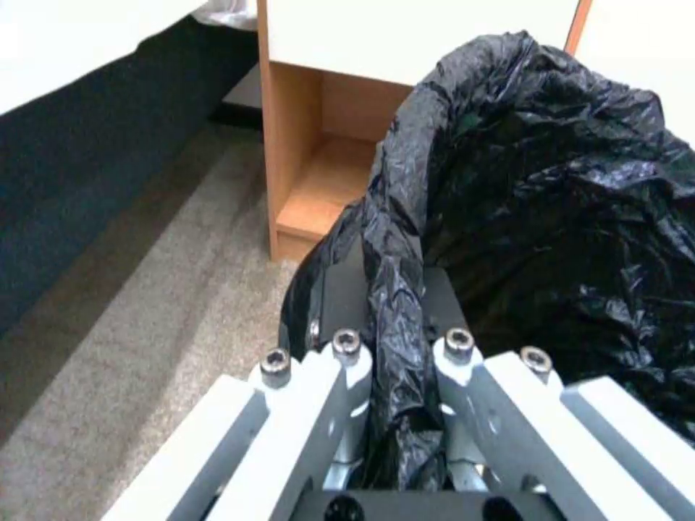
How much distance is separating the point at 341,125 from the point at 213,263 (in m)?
0.387

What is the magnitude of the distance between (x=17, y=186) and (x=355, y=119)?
0.645 metres

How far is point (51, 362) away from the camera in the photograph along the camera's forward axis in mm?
501

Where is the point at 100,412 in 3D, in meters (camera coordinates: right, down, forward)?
(-0.325, 0.151, 0.461)

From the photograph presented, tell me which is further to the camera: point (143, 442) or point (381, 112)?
point (381, 112)

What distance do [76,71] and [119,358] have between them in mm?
355

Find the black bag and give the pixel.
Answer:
(550,202)

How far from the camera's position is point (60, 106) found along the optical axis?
30.7cm

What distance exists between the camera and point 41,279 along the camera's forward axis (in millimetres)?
320

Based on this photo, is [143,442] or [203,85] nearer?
[143,442]

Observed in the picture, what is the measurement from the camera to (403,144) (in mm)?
134

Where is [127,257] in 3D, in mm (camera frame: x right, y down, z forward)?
(-400, -4, 639)

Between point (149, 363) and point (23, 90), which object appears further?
point (149, 363)

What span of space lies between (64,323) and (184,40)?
0.375 meters

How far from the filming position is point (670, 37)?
39.4 centimetres

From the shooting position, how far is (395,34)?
0.431 meters

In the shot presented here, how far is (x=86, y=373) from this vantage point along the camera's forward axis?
0.494 meters

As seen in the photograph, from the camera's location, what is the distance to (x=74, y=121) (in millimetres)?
324
